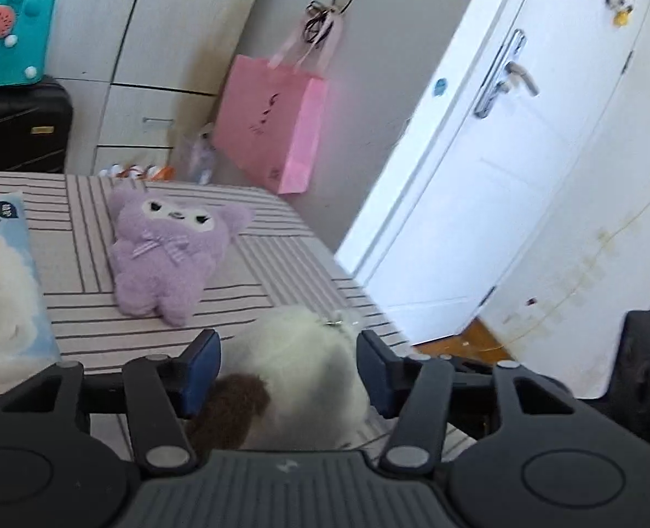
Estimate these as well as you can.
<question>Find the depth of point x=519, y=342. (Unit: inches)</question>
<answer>60.6</answer>
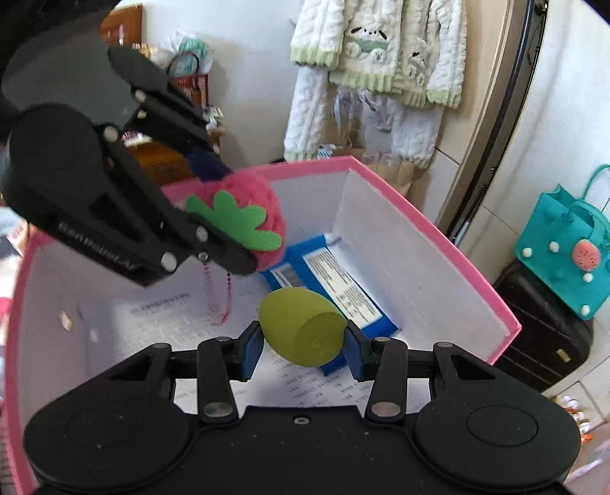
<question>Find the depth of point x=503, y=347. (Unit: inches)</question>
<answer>5.1</answer>
